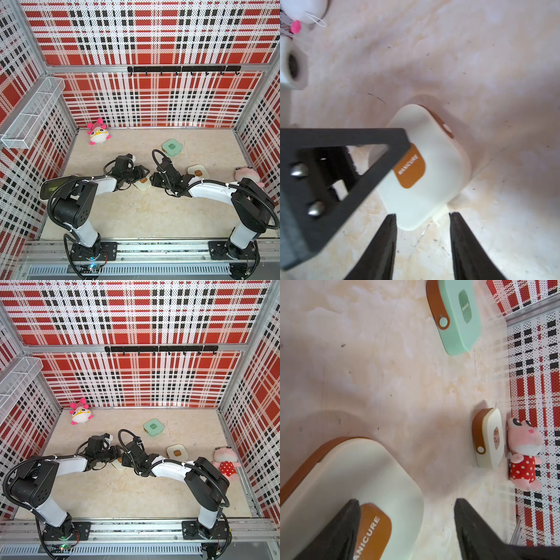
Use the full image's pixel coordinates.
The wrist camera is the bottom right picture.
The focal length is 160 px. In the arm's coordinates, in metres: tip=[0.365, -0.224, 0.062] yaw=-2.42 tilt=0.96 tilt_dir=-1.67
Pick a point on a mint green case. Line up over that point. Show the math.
Mint green case: at (456, 333)
Going straight down, the gripper lands at: (382, 497)
Gap right in the picture ≈ 0.121 m
Gap up in the picture ≈ 0.174 m
Picture right, in the arm's axes = (cos(yaw), sin(yaw)) = (cos(-2.42), sin(-2.42)) = (-0.751, -0.661)
Picture up, in the arm's axes = (-sin(yaw), cos(yaw)) = (0.661, -0.751)
Move = gap right × picture right + gap up × picture up = 0.121 × (-0.751, -0.661) + 0.174 × (0.661, -0.751) = (0.024, -0.211) m
New position = tip + move = (0.365, -0.224) + (0.024, -0.211) = (0.389, -0.435) m
Length of the move = √(0.024² + (-0.211)²) = 0.212 m
Lined up already (within 0.02 m)? 0.212 ≥ 0.02, so no
